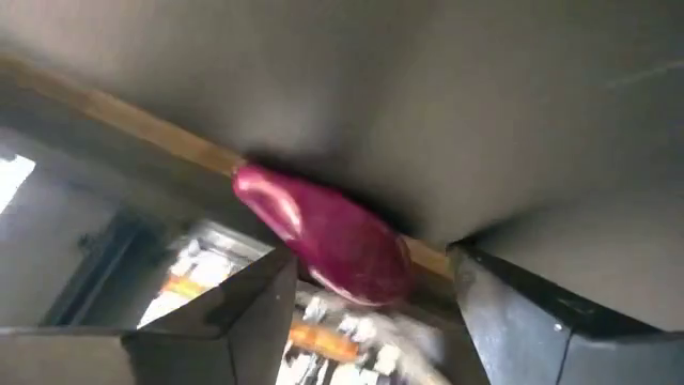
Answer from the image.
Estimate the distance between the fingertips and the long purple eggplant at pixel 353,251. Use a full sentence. Distance from the claw tips to the long purple eggplant at pixel 353,251 is estimated at 1.5cm.
